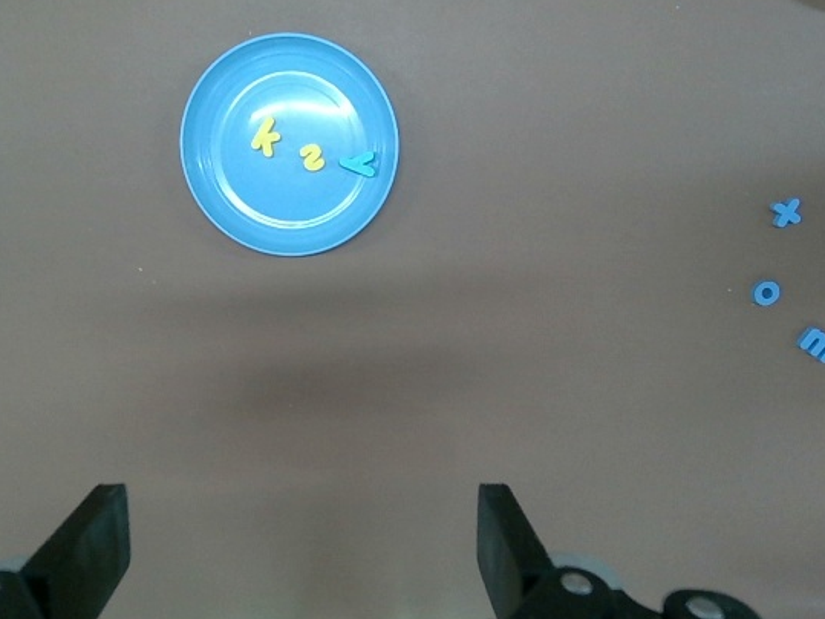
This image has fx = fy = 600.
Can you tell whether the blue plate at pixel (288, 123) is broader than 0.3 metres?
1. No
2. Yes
1

